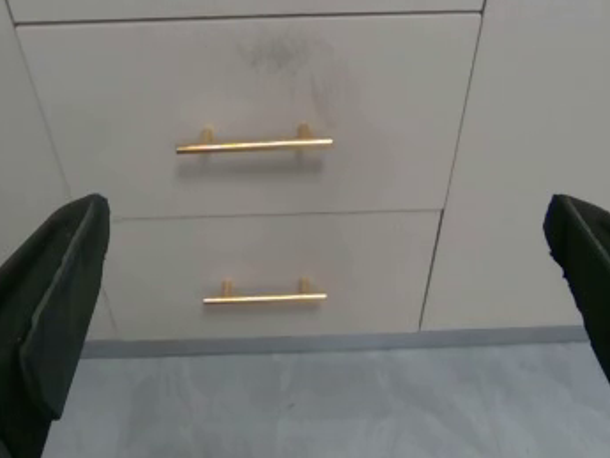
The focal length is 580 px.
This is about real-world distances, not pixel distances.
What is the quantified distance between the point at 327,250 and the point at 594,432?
1.407 feet

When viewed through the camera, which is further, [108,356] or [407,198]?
[108,356]

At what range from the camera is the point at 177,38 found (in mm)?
472

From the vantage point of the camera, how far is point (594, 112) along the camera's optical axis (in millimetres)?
532

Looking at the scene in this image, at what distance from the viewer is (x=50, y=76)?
490 mm

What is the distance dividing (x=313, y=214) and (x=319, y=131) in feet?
0.32

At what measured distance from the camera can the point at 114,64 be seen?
485mm

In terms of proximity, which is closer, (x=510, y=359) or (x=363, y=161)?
(x=363, y=161)

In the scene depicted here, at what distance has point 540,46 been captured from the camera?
1.601 feet

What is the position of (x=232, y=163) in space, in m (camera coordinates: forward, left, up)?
(0.553, 0.070, 0.062)

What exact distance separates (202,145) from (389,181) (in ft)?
0.61

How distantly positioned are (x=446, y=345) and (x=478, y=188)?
31.6 cm

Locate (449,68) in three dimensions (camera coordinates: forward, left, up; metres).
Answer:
(0.497, -0.123, 0.137)

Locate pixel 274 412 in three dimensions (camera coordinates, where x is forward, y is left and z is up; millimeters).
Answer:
(760, 40, -241)

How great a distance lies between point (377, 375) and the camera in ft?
2.61

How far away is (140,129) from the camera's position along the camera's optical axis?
1.729 ft

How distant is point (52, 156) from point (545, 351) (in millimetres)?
685

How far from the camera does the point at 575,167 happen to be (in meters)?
0.57

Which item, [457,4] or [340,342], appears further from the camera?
[340,342]

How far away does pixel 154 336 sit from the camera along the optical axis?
722 millimetres

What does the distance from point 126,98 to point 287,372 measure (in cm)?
45.1
